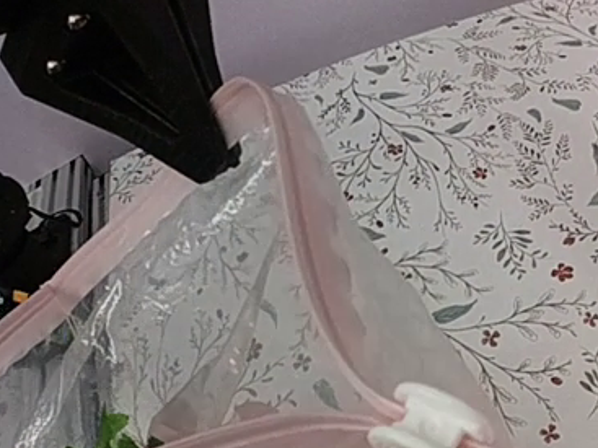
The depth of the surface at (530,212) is 0.433 meters.
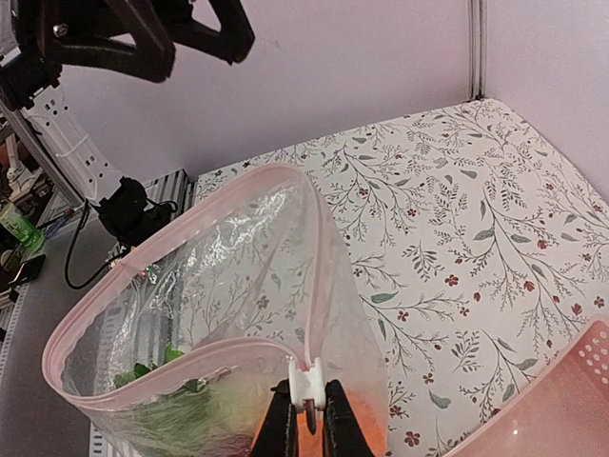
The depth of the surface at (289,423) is 0.070 meters.
